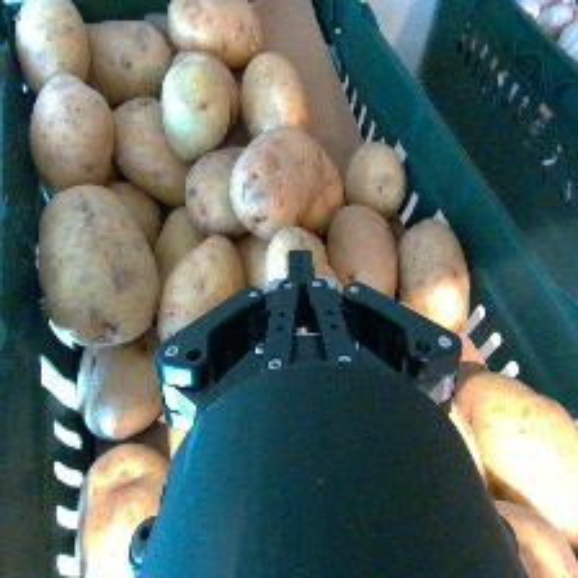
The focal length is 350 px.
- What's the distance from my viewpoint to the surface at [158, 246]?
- 13.5in.
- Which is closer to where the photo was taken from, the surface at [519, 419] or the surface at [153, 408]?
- The surface at [519, 419].
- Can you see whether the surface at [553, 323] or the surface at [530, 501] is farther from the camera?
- The surface at [553, 323].
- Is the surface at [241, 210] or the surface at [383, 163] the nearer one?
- The surface at [241, 210].
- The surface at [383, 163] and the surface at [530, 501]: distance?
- 9.5in.
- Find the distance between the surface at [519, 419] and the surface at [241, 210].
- 9.0in.
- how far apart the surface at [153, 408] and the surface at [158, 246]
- 4.8in.
